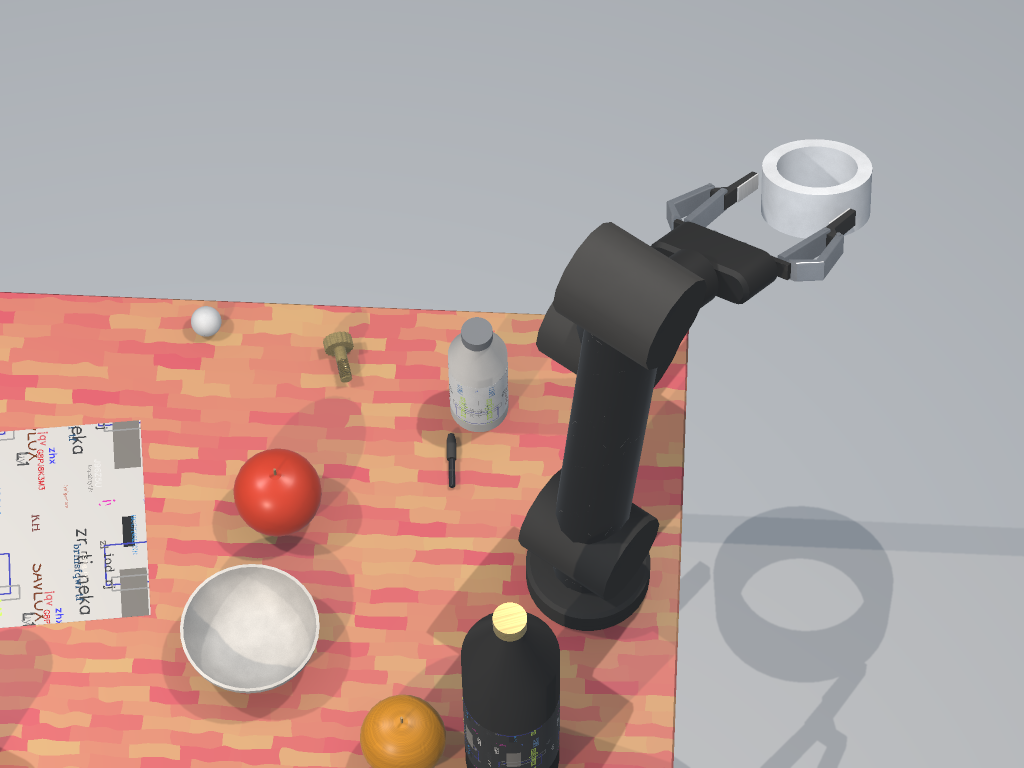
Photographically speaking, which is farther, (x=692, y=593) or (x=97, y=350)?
(x=692, y=593)

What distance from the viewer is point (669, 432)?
389.2 cm

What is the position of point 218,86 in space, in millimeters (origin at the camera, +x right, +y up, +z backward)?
(-352, 357, -4795)

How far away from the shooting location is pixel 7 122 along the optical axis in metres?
4.774

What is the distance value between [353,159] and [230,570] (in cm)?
106.3

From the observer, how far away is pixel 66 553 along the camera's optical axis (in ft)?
12.585

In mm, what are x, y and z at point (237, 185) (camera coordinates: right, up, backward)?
(-325, 235, -4731)

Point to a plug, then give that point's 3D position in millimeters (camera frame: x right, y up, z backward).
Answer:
(451,458), at (-59, -72, -3873)

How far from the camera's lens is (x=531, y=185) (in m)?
4.728

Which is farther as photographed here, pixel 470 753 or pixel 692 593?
pixel 692 593

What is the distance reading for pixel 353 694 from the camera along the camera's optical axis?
12.353 feet

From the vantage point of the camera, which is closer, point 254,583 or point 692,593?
point 254,583

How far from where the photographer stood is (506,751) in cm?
361.1

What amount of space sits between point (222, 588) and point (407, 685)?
0.200 meters

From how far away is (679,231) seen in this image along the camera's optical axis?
143.92 inches

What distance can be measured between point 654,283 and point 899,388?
4.148 ft

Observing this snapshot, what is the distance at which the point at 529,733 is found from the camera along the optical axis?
141.01 inches

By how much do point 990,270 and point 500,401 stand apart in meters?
1.003
